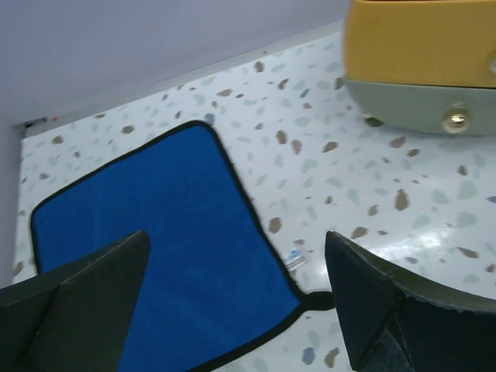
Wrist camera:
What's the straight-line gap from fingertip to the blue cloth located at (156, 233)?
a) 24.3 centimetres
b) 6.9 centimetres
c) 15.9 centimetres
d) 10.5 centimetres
a
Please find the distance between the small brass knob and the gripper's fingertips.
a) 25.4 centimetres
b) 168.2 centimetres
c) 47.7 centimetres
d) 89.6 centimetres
a
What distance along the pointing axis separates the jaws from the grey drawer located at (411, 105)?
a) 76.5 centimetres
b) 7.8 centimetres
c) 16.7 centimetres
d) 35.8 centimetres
c
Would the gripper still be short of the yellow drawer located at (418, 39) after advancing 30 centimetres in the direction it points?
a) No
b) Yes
a
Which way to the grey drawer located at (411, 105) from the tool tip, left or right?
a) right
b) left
a
